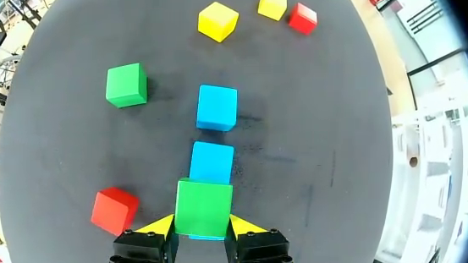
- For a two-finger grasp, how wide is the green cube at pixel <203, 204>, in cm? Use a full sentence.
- Measured across, the green cube at pixel <203, 204> comes to 2.8 cm.
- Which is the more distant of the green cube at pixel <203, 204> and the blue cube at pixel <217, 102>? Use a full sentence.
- Measured from the camera, the farther of the green cube at pixel <203, 204> and the blue cube at pixel <217, 102> is the blue cube.
